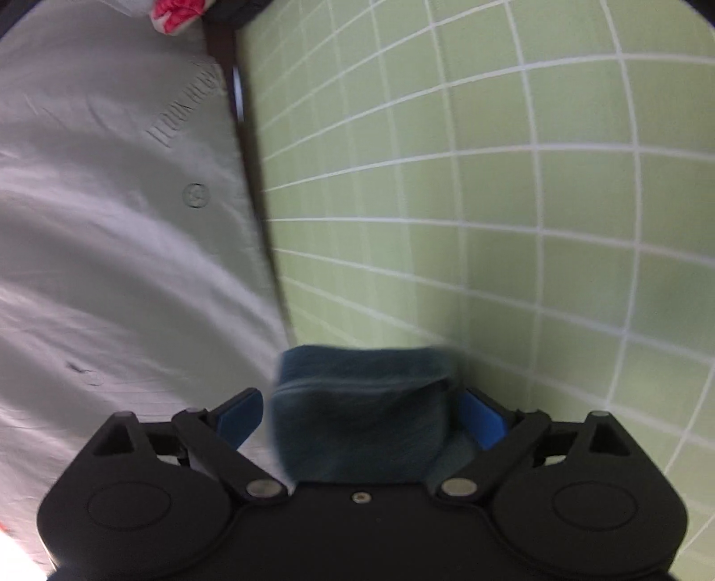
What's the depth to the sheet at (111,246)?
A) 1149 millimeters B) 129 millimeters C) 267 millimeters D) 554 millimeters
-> C
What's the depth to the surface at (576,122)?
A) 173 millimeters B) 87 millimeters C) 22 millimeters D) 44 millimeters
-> B
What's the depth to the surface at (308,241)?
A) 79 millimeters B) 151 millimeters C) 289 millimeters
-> C
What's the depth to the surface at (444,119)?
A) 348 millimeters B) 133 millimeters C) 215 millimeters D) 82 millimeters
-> B
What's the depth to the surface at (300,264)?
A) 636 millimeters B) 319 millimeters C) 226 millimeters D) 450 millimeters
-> B
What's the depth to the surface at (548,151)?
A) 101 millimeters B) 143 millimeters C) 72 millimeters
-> A
